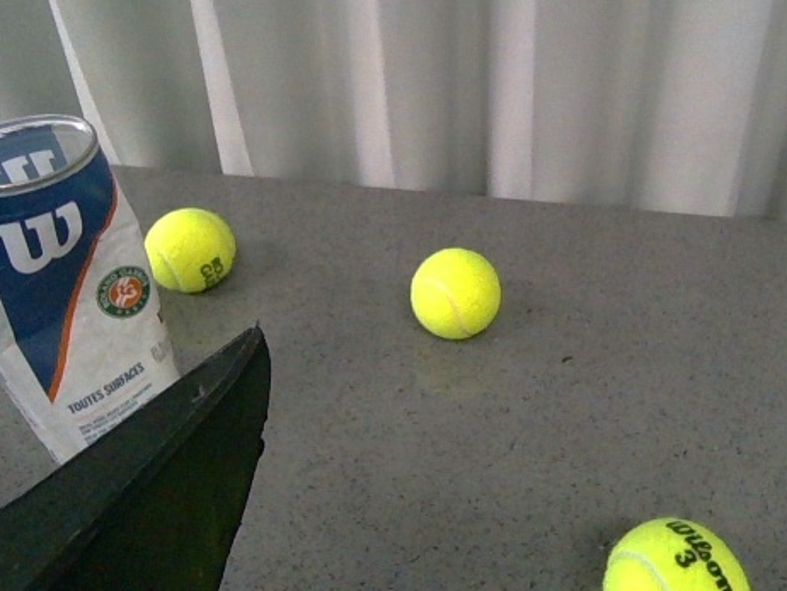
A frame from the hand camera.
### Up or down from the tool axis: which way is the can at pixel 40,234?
Down.

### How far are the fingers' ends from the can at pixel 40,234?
Approx. 0.263 m.

